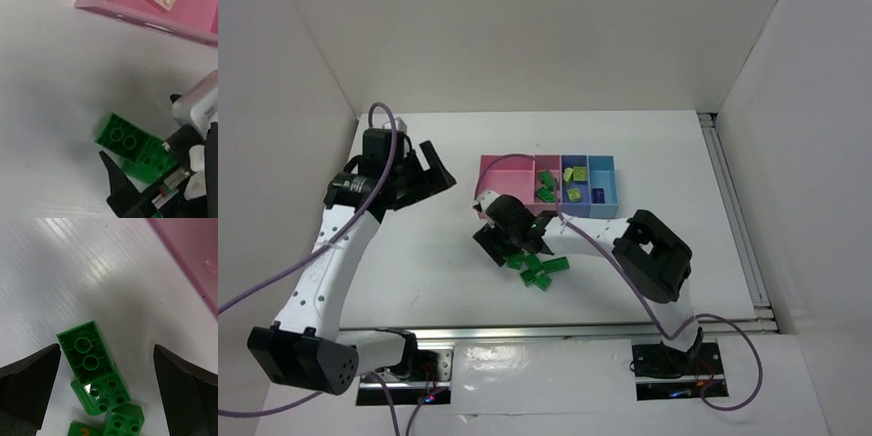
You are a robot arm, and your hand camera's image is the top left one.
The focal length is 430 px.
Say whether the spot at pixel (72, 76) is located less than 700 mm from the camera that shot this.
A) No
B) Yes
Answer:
B
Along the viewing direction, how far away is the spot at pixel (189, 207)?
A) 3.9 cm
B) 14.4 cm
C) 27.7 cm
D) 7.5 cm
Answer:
C
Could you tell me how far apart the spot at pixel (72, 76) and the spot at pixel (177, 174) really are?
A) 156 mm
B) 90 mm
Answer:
A
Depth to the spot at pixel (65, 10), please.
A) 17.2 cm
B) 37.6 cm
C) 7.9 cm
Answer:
B
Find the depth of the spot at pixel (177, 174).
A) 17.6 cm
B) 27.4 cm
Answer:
B
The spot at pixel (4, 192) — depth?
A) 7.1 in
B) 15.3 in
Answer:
B
